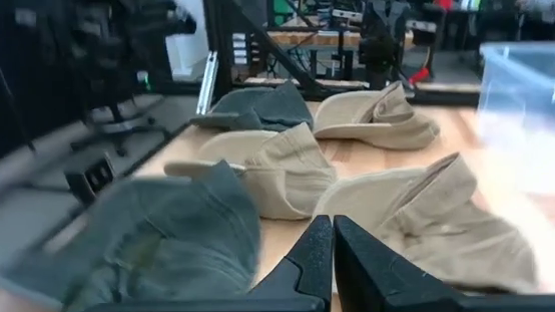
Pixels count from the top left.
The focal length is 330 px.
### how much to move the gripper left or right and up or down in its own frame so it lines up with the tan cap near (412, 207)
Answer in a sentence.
Move the gripper 9.9 centimeters to the right and 9.5 centimeters down.

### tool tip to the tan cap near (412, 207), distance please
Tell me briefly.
About 25.6 centimeters from the tan cap near (412, 207).

